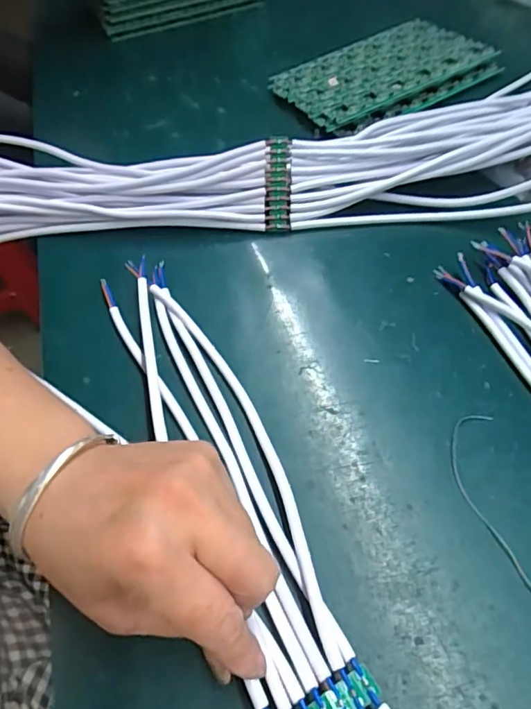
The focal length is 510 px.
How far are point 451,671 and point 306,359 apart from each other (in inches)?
7.40

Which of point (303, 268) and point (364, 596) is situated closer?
point (364, 596)

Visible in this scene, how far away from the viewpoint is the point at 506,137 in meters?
0.403

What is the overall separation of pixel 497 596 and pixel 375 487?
0.078 metres

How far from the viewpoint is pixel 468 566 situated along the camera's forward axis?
0.263m

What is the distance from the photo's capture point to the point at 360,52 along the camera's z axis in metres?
0.570

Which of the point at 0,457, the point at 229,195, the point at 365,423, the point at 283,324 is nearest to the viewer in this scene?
the point at 0,457

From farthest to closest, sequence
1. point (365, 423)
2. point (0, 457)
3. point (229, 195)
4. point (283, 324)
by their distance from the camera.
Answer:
1. point (229, 195)
2. point (283, 324)
3. point (365, 423)
4. point (0, 457)

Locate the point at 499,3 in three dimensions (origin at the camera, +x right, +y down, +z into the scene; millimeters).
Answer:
(291, -437, 637)

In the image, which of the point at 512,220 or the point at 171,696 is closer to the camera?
the point at 171,696

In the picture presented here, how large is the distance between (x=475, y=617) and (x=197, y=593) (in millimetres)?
145

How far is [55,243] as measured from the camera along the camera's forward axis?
42.5cm

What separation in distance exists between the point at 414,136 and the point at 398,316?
17.1cm

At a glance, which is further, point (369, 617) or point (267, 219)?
point (267, 219)

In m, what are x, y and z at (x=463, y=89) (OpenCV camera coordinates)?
(0.205, -0.273, 0.529)

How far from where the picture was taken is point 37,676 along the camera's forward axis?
30.4 centimetres

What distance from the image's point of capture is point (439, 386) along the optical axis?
1.062 feet

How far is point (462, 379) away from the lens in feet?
1.069

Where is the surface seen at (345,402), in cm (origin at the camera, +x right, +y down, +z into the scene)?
(5.0, 3.0, 32.2)

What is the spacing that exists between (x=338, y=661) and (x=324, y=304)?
0.733 feet

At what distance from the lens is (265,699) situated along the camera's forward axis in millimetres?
219

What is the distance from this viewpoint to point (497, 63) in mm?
546

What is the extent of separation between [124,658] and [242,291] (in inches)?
9.54
